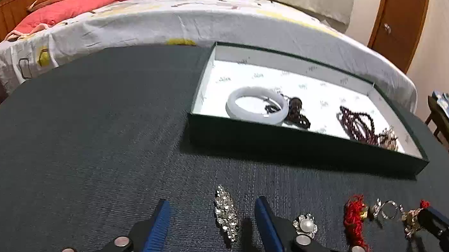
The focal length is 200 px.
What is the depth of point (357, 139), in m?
0.198
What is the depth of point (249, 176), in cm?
15.9
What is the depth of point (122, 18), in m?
0.418
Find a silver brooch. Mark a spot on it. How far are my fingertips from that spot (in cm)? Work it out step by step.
Where the fingertips would meet: at (212, 205), depth ≈ 13.1 cm
Silver brooch: at (225, 211), depth ≈ 12.8 cm
Ahead = object depth − fingertip depth = 12.8 − 13.1 = -0.3 cm
Right of the fingertips ≈ 0.9 cm
Down from the fingertips ≈ 0.4 cm
Total distance = √(ahead² + right² + down²) = √((-0.3)² + 0.9² + 0.4²) = 1.0 cm
